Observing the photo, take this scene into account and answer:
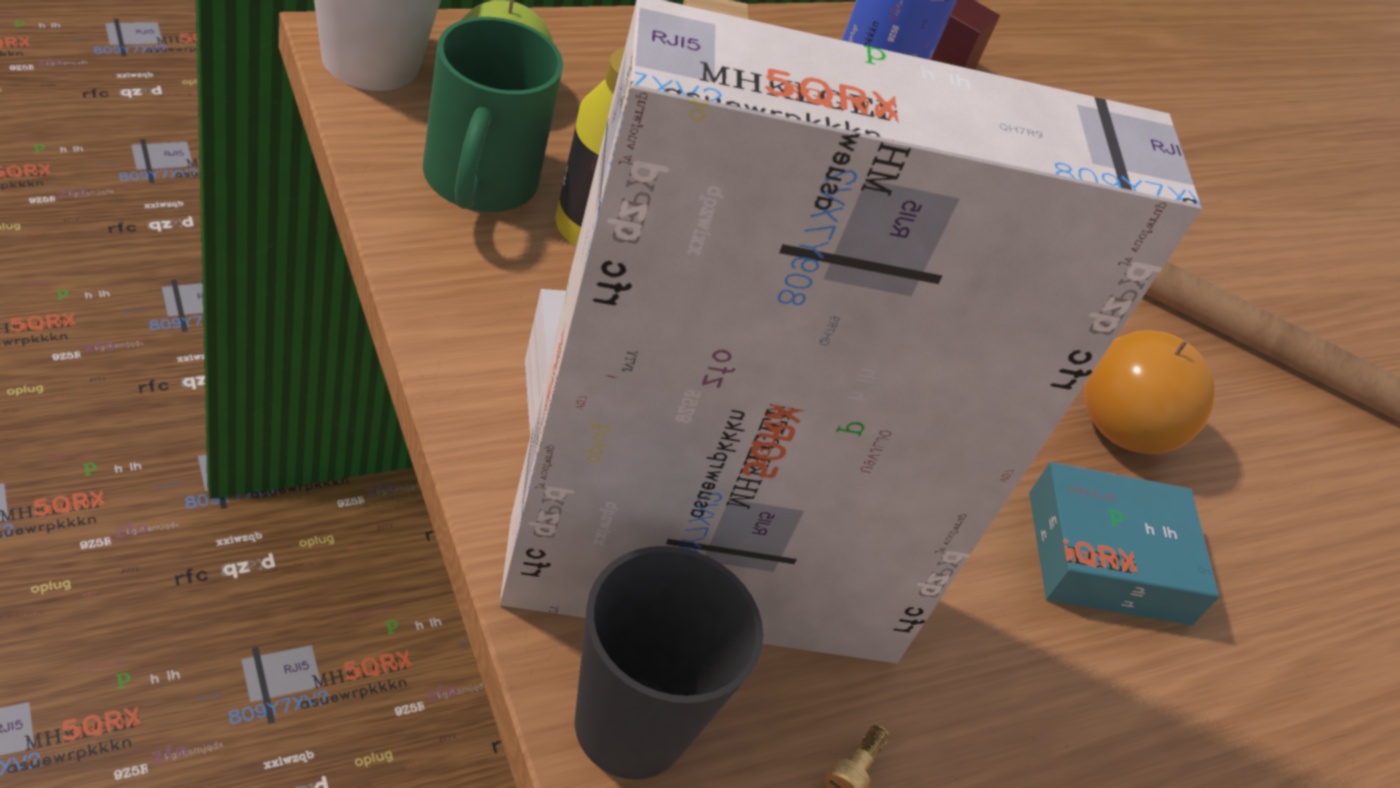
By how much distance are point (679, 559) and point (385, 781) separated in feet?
3.404

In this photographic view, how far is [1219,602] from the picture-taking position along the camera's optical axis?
0.764 meters

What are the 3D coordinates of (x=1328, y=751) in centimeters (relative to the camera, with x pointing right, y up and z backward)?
(31.9, -18.2, -71.5)

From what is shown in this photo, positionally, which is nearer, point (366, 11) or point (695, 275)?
point (695, 275)

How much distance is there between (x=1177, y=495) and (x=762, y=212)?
1.303 feet

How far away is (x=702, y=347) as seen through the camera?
0.523m

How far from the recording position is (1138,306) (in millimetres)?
918

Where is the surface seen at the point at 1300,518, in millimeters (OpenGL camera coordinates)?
(351, -73, -823)

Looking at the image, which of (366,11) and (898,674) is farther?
(366,11)

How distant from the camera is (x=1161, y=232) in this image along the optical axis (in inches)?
18.81

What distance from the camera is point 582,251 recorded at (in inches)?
20.45

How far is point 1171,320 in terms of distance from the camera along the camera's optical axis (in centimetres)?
91.7

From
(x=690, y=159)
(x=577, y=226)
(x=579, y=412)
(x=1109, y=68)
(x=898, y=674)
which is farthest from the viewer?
(x=1109, y=68)

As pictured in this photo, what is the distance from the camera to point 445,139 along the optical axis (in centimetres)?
79.7

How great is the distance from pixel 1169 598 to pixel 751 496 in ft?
0.887

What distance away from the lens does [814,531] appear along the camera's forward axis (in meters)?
0.607

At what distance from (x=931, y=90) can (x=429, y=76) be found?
500 millimetres
